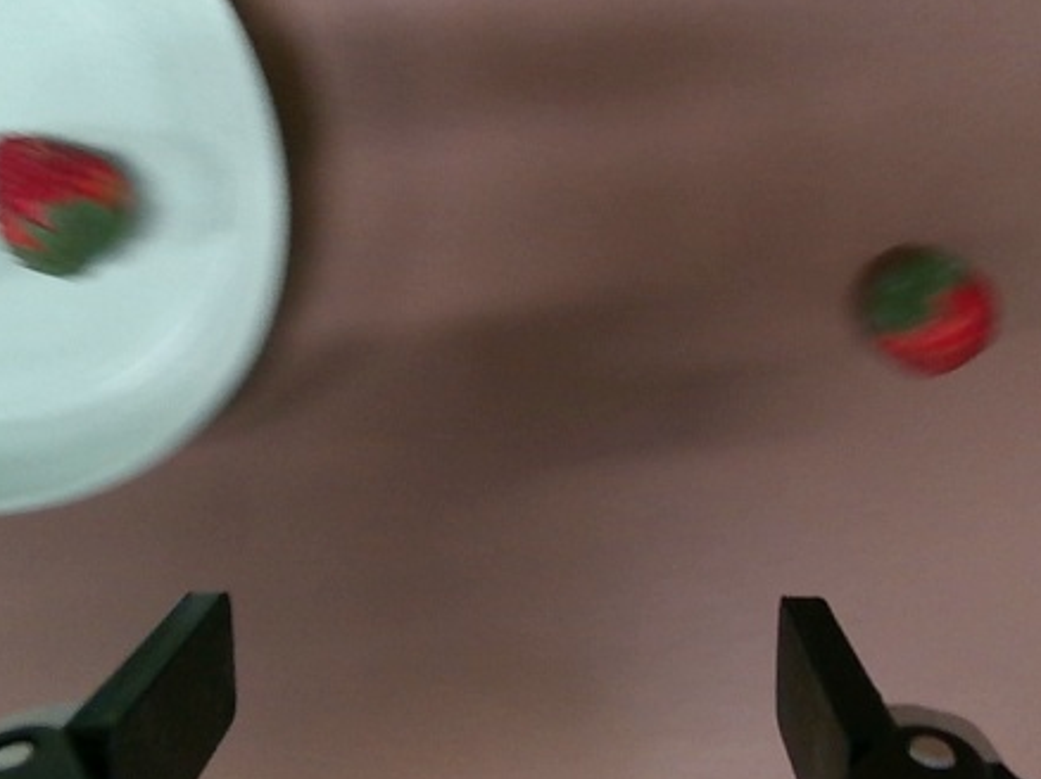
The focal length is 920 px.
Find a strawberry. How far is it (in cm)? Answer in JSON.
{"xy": [65, 198], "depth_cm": 21.7}
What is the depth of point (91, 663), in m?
0.302
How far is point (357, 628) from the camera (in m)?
0.297
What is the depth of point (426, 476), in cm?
27.5
